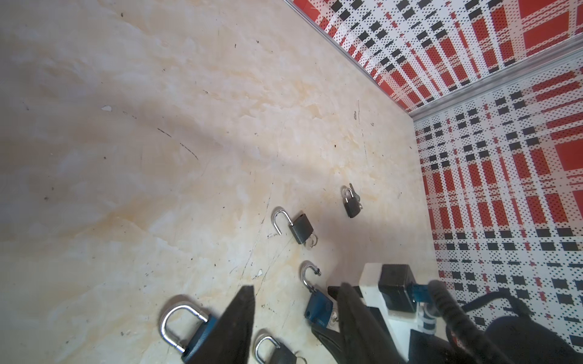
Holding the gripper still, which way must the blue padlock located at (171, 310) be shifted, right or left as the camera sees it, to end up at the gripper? right
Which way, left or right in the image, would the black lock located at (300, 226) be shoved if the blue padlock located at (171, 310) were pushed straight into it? right
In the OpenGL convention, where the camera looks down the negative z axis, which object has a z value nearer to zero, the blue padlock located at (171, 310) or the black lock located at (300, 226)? the blue padlock
